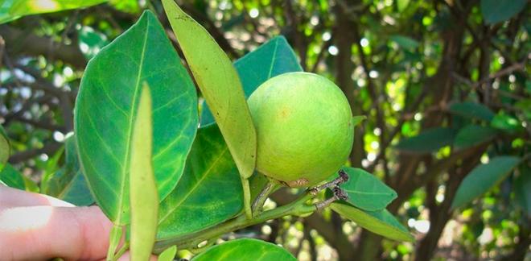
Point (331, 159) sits 13.6 inches from the camera.
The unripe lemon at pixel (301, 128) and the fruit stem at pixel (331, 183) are 1.4 inches apart.
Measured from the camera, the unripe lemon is 13.3 inches away.
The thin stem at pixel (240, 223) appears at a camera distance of 14.5 inches.
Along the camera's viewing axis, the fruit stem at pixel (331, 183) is 14.4 inches out.
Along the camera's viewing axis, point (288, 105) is 13.3 inches out.
